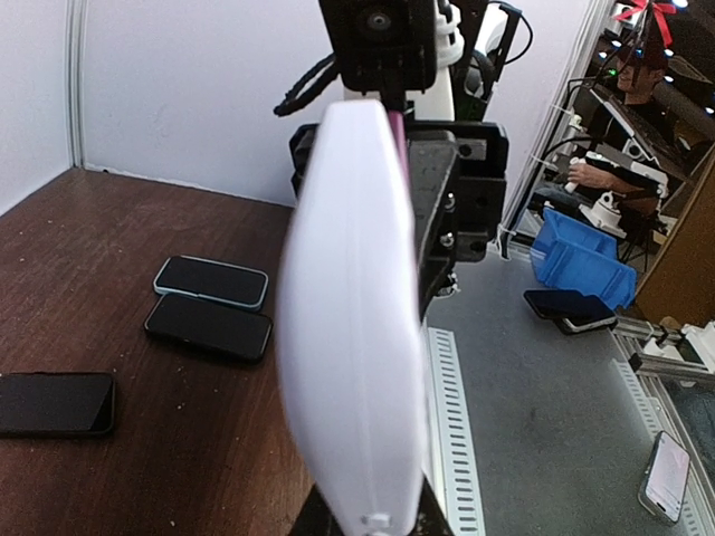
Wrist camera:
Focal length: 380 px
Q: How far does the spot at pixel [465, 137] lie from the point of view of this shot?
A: 0.158 metres.
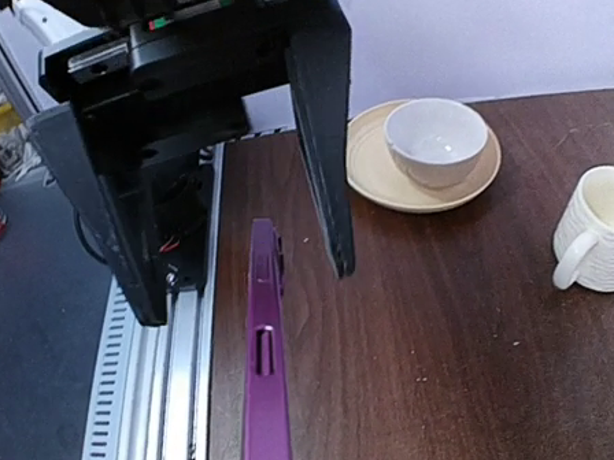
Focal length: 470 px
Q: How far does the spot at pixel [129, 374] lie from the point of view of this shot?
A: 0.428 metres.
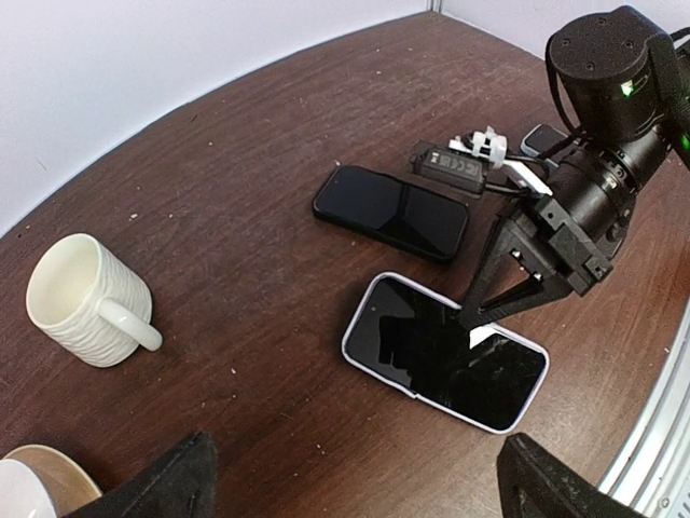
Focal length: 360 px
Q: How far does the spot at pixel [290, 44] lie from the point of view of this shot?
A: 0.569 metres.
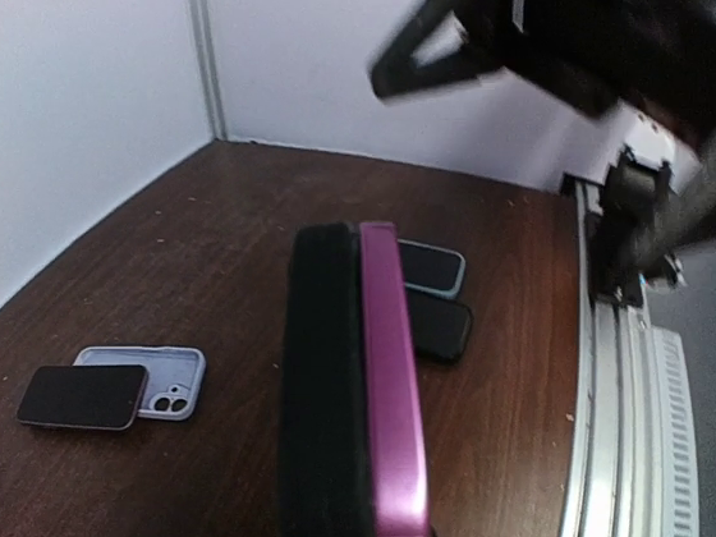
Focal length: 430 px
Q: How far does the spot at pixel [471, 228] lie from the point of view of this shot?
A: 0.556 metres.
